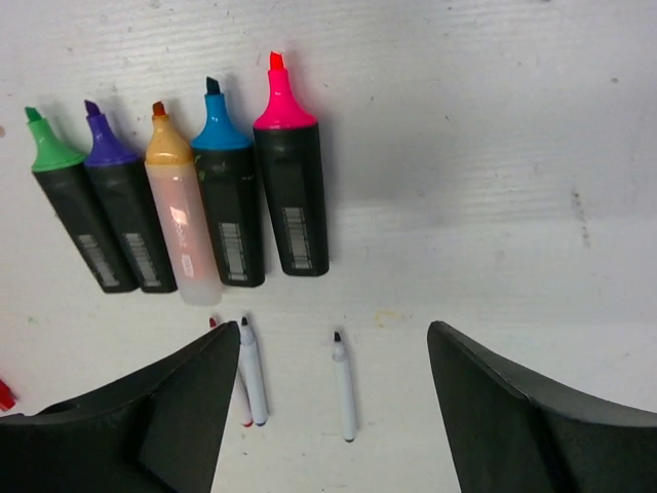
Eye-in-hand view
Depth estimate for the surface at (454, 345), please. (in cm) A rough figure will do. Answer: about 12 cm
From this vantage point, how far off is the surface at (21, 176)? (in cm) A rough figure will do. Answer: about 21 cm
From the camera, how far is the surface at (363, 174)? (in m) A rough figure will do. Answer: about 0.18 m
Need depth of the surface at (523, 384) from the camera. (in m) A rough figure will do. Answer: about 0.09 m
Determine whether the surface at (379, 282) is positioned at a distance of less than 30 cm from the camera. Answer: yes
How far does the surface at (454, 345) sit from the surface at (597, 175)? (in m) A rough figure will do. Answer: about 0.11 m
